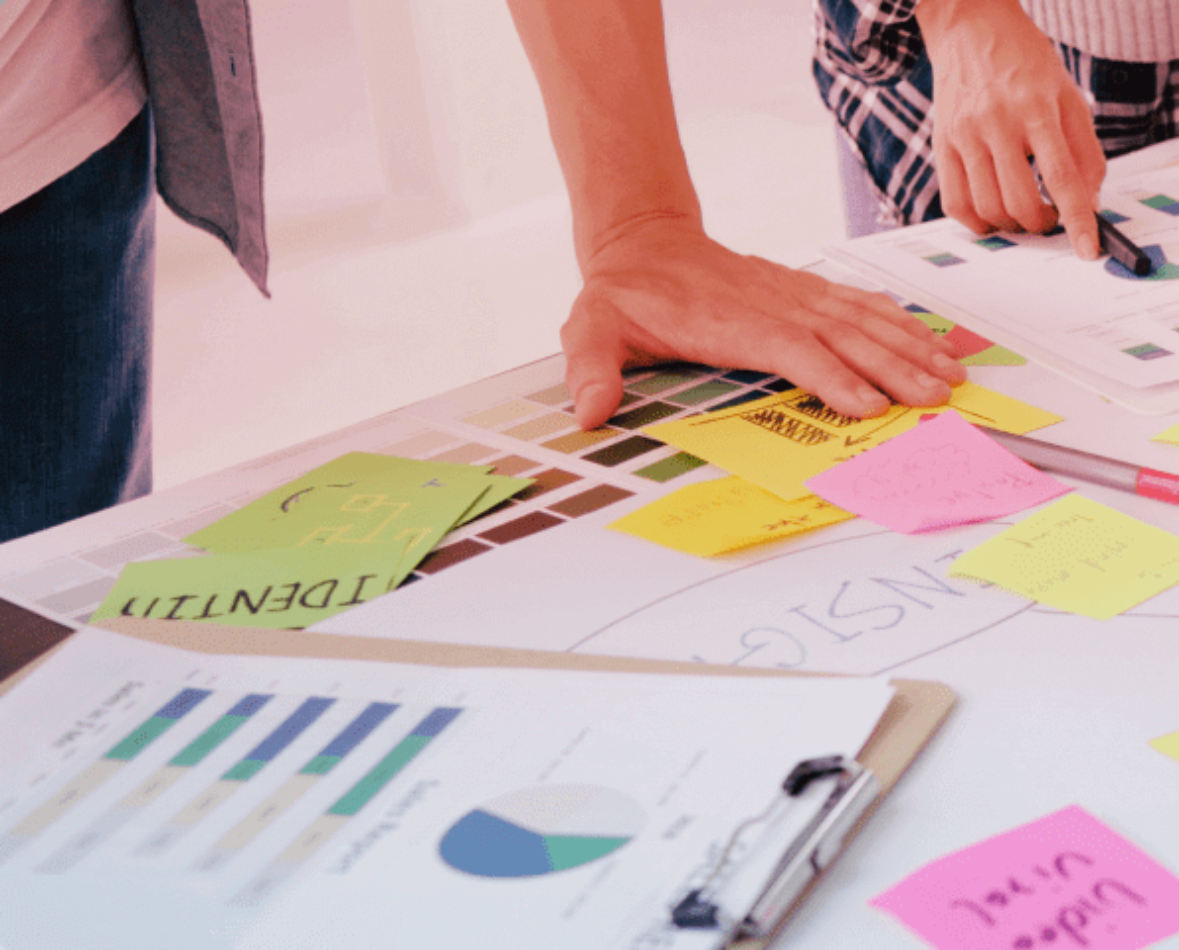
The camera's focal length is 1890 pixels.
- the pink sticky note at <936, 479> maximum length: 0.08 m.
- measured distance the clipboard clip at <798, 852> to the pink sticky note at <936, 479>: 0.20 m.
